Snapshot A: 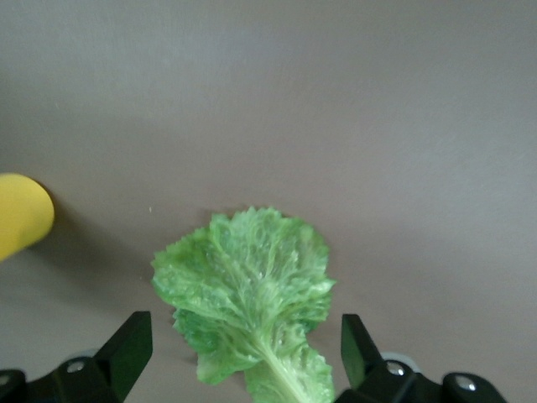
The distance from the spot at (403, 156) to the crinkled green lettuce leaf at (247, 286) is 132 millimetres.
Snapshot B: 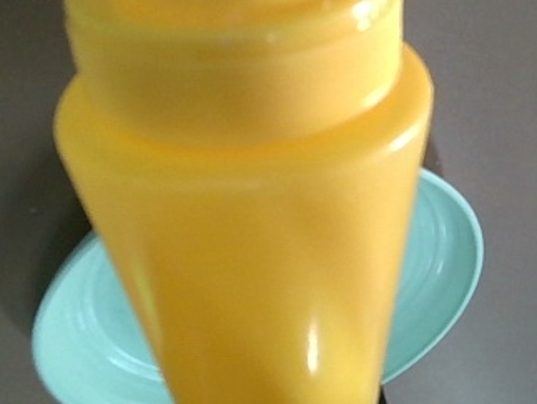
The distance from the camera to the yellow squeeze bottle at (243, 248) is 67 millimetres.
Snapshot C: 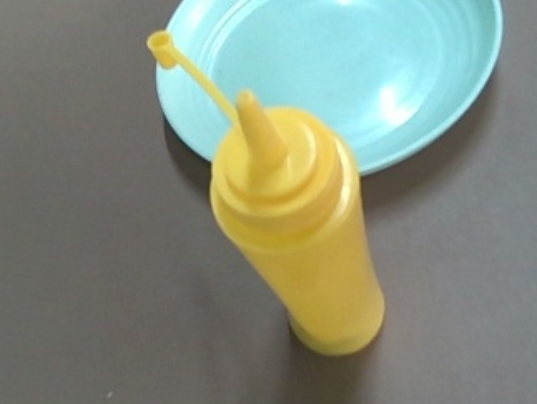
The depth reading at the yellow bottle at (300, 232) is 187 millimetres.
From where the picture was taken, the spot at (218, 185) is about 190 millimetres away.
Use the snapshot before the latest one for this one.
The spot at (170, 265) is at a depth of 71 millimetres.
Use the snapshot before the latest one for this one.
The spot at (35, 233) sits 264 millimetres from the camera.
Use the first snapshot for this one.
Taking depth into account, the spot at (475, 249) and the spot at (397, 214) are 63 millimetres apart.
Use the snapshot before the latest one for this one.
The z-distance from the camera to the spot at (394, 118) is 71 millimetres.
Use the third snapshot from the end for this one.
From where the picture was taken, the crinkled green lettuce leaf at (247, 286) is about 206 millimetres away.
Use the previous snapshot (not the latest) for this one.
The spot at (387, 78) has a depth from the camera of 92 millimetres.
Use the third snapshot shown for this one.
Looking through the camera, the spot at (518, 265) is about 310 millimetres away.
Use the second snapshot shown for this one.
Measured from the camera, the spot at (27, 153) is 238 millimetres away.
